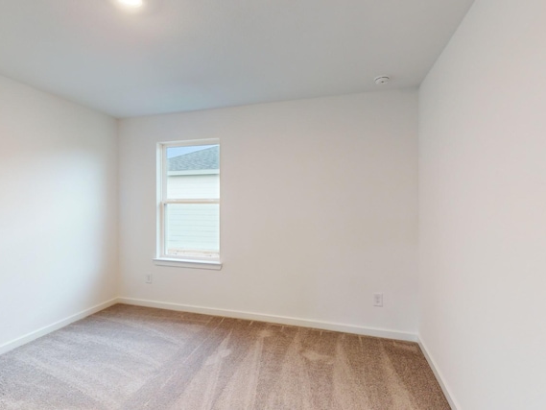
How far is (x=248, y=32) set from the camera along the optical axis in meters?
1.70

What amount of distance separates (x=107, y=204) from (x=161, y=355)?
2080 mm

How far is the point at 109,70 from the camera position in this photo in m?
2.17

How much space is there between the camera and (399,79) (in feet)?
7.83

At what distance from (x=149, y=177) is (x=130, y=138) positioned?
59 centimetres

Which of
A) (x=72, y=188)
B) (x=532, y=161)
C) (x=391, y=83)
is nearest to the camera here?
(x=532, y=161)

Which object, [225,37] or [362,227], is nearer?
[225,37]

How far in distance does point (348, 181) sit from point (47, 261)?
10.6 feet

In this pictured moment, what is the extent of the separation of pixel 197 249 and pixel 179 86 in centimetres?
190

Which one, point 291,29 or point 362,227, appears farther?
point 362,227

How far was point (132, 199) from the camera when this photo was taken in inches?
135

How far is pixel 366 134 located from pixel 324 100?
570mm

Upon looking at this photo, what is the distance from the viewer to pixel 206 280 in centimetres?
317

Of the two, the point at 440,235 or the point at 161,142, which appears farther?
the point at 161,142

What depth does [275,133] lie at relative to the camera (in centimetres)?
293

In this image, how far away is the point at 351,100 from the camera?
272 centimetres

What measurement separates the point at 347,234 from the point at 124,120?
3.21 meters

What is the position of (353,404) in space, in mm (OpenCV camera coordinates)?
(534, 1330, 1759)

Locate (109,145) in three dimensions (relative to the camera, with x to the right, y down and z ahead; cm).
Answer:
(-214, -78, 336)

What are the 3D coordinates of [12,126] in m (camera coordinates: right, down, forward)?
(-2.40, -0.72, 2.33)

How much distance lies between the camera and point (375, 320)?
268cm

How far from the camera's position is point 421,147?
246cm

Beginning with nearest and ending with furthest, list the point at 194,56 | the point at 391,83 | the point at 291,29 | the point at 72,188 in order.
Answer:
the point at 291,29 → the point at 194,56 → the point at 391,83 → the point at 72,188
